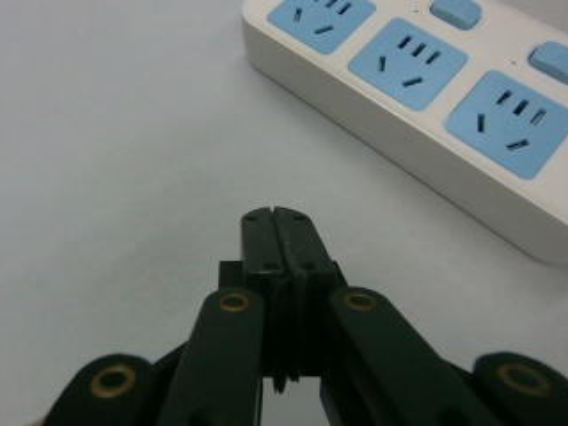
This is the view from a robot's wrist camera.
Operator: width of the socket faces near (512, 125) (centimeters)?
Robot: I'd put it at 3.4 centimeters.
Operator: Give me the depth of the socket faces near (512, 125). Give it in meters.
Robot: Around 0.135 meters.
